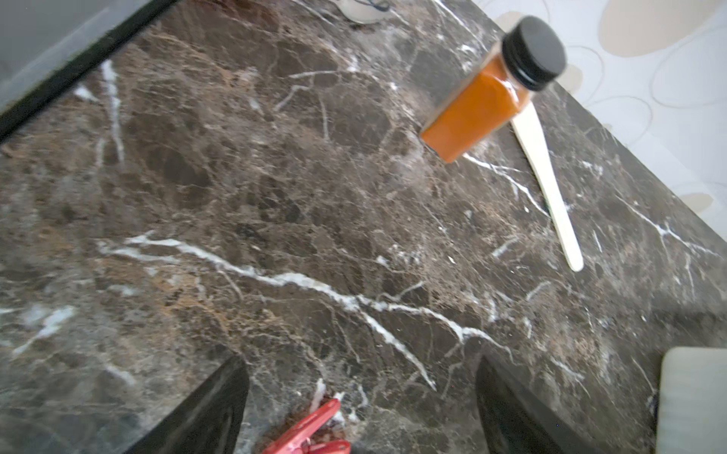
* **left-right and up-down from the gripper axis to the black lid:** Right: 10.6 cm, up: 10.6 cm.
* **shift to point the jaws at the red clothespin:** Left: 2.9 cm, down: 7.8 cm.
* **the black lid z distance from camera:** 15.5 cm.
